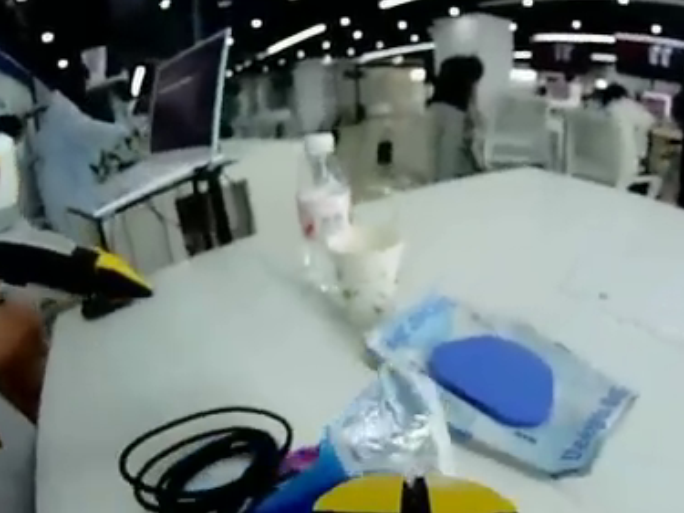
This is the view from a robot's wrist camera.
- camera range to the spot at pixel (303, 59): 4.766 m
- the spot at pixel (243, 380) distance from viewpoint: 0.318 m
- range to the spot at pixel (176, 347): 0.380 m
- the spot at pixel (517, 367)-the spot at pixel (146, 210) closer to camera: the spot at pixel (517, 367)
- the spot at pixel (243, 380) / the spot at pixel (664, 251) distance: 0.614 m
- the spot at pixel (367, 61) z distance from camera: 4.786 m
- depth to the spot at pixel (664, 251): 0.452 m
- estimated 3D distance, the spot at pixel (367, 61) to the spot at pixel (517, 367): 5.285 m
